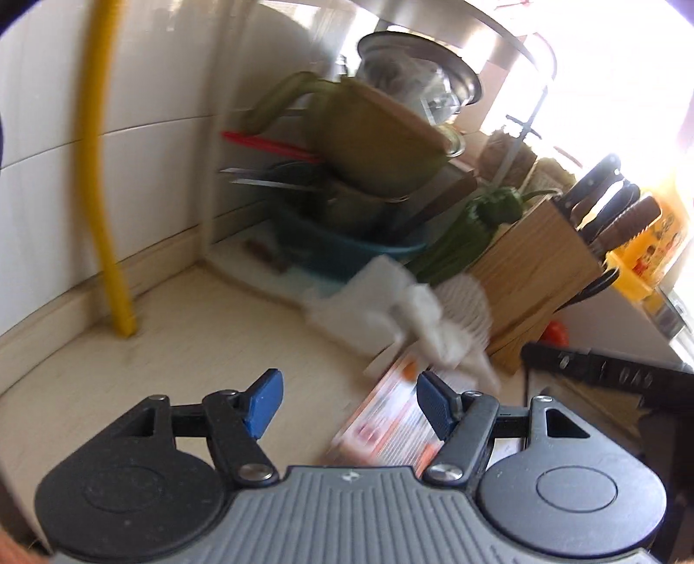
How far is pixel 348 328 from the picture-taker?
33.7 centimetres

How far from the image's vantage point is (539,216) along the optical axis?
307mm

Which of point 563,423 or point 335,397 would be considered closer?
point 563,423

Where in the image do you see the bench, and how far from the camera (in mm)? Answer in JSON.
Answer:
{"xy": [182, 339], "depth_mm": 266}

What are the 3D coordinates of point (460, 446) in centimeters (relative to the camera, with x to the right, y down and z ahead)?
(2.6, 3.5, 6.9)

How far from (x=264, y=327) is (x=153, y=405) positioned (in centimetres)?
23.7

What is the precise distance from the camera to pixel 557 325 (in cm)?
40.9

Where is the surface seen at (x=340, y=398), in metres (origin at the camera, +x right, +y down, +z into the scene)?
(-0.009, 0.088, 0.287)

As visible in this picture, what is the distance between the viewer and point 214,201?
30.6cm

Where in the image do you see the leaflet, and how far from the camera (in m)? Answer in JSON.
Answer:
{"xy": [391, 421], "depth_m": 0.246}

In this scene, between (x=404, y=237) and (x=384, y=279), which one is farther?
(x=404, y=237)

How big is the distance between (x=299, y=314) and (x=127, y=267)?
0.188 m

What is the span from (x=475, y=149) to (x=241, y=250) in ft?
1.285

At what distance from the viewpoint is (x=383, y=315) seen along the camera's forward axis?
1.073ft

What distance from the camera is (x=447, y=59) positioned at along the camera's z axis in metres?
0.239

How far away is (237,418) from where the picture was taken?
0.080 meters

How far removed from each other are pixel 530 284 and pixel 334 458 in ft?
0.931

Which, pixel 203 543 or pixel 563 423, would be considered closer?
pixel 203 543

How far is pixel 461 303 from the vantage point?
1.138ft
